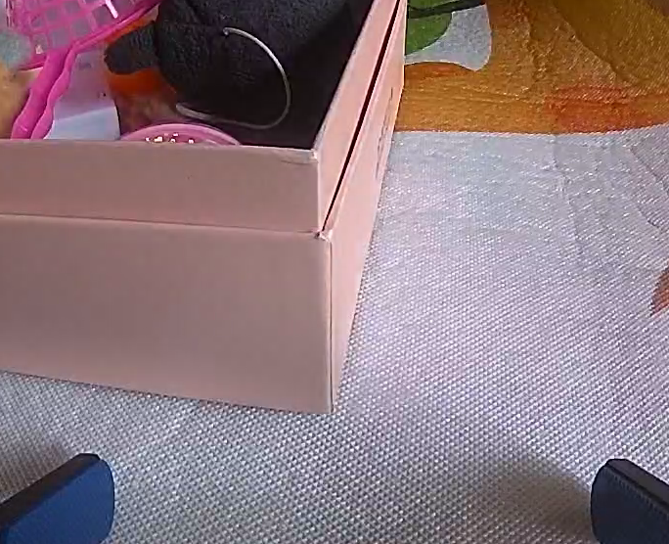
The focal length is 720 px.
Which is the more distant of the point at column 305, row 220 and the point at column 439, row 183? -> the point at column 439, row 183
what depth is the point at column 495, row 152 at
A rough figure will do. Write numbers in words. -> two hundred sixty-one millimetres
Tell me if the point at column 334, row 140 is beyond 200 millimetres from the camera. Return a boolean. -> false
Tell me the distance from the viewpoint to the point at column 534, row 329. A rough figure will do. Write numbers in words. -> one hundred eighty-six millimetres
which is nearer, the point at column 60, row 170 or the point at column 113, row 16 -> the point at column 60, row 170
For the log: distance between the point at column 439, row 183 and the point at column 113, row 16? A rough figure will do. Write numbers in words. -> one hundred twenty-two millimetres
